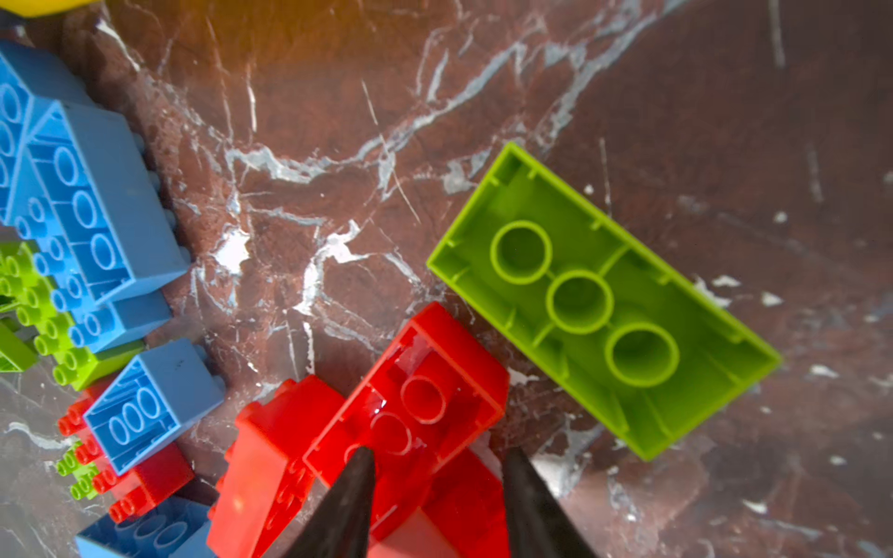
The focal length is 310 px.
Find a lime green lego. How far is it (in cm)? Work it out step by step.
Position in the image: (652, 357)
Endpoints: (548, 373), (647, 249)
Span in the image = √((647 − 548)² + (373 − 249)²) = 159 px
True span ≈ 3.2 cm
Depth = focal length × true span ÷ span in the image = 310 × 3.2 ÷ 159 = 6.2 cm
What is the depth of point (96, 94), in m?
0.137
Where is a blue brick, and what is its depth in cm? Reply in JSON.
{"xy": [165, 390], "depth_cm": 12.5}
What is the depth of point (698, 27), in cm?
6.9
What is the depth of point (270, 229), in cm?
12.0
